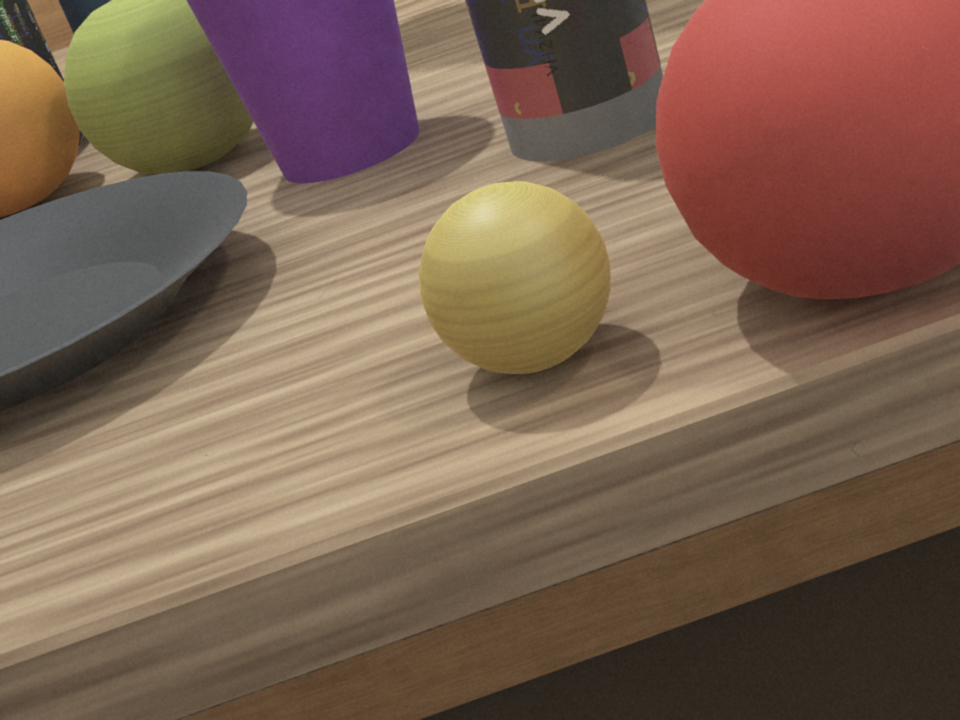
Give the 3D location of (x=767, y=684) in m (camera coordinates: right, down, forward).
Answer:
(0.282, 0.318, 1.215)

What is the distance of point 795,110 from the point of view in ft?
0.746

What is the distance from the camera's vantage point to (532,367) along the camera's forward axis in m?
0.270

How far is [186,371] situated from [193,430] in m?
0.038

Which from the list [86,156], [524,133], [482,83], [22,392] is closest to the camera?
[22,392]

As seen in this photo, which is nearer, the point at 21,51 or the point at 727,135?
the point at 727,135

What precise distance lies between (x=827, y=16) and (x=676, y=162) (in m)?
0.041

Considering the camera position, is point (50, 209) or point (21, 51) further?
point (21, 51)

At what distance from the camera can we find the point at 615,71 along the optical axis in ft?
1.276

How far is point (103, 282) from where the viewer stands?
1.378ft

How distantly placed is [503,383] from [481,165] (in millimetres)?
156

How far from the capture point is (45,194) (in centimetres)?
55.0

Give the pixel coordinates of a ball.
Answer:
(514, 277)

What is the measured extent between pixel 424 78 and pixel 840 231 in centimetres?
34.4

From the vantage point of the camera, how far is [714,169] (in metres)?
0.241

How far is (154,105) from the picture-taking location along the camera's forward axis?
1.593ft

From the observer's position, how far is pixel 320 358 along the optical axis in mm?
324

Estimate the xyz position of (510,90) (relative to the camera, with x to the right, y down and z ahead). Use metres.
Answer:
(0.010, -0.087, 0.399)
